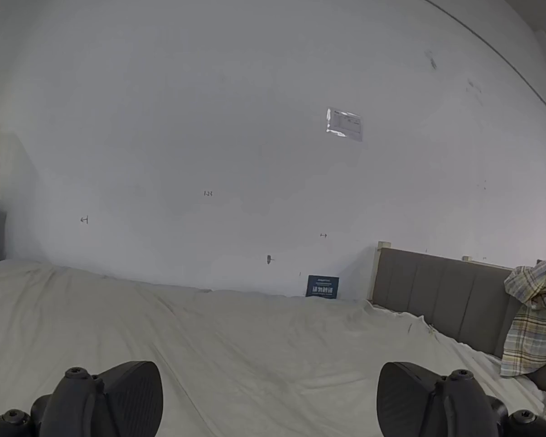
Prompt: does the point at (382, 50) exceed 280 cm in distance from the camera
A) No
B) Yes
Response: A

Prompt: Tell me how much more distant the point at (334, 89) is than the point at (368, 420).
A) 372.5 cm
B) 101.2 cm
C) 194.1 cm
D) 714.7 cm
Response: B

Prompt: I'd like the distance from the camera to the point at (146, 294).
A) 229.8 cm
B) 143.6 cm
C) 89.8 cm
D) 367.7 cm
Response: C

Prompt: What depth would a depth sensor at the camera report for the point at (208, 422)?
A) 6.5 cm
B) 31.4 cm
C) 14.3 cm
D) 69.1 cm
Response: B

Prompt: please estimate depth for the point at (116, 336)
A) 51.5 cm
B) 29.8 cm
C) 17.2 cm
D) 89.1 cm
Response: A

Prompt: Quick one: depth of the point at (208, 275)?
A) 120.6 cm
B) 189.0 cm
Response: A

